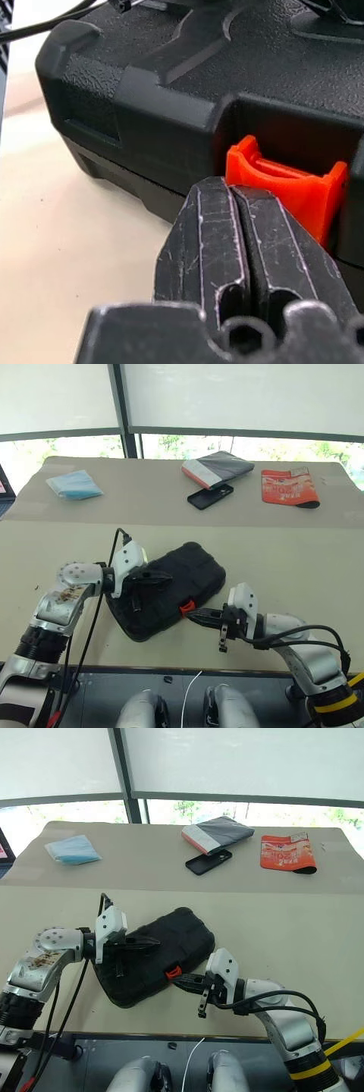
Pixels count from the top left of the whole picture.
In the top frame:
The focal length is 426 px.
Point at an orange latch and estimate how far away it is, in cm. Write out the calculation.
Position in the image: (284, 185)
Opposite edges: (225, 166), (339, 206)
Span in the image = sqrt((339 - 225)^2 + (206 - 166)^2) = 121 px
Real span: about 2.8 cm
Depth = focal length * real span / span in the image = 426 * 2.8 / 121 = 9.9 cm
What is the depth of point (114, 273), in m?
0.159
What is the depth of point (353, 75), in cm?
11.5
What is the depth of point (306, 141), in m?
0.105
